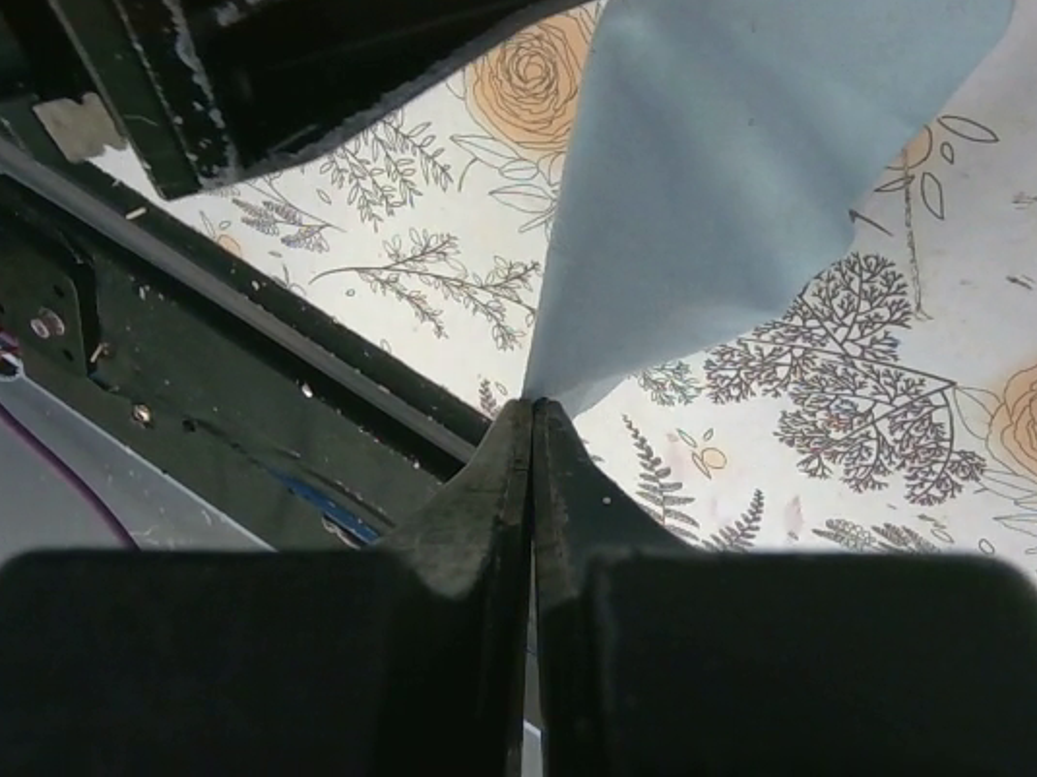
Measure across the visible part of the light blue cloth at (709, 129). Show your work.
Physical size ≈ 6.4 cm
Edges: (585, 77), (864, 194)
Size in the image = √((864 - 585)² + (194 - 77)²) = 303 px
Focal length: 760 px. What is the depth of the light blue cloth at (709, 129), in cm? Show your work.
Depth = focal length · physical size / size in the image = 760 · 6.4 / 303 = 16.1 cm
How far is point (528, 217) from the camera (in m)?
0.200
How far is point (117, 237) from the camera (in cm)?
29.2
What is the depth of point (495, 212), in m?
0.204
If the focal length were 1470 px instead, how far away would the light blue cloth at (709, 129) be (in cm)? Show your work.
Depth = focal length · physical size / size in the image = 1470 · 6.4 / 303 = 31.0 cm
